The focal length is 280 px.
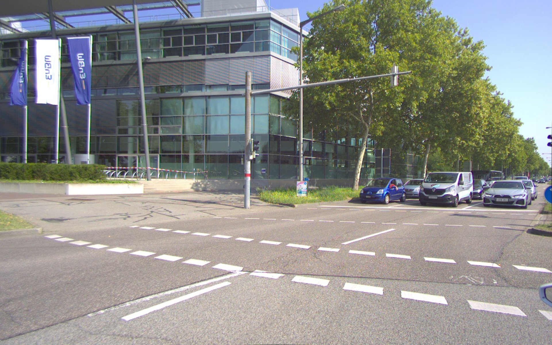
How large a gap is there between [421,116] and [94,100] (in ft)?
119

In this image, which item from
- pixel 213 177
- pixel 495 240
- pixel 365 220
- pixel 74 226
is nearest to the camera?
pixel 495 240

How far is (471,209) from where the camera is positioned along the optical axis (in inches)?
517

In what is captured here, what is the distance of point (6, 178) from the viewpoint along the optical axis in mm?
17856

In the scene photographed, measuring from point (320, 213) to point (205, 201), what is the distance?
6.28 metres

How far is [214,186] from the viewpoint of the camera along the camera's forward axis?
24.4 metres

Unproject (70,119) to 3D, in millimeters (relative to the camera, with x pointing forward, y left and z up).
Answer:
(31962, 23399, 5972)

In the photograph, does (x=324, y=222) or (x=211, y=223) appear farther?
(x=324, y=222)

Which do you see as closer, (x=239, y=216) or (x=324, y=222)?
(x=324, y=222)

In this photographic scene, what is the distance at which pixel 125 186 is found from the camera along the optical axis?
19.3m

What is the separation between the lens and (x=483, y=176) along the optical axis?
133 feet

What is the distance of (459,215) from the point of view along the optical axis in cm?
1134

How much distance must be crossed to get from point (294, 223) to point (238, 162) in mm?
45947

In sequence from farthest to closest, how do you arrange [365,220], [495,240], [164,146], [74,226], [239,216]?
[164,146]
[239,216]
[365,220]
[74,226]
[495,240]

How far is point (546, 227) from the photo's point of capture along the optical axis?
796 cm

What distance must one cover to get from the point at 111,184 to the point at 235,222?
13.6 meters

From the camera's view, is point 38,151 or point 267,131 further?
point 38,151

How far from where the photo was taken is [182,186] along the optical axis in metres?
22.6

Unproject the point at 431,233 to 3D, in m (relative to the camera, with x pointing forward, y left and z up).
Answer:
(7.52, -4.08, -1.50)

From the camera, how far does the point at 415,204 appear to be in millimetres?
15479

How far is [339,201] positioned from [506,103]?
50.8 metres

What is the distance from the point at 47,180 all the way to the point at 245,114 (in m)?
13.7

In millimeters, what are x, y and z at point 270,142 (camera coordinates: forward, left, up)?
(44036, 1196, 4829)
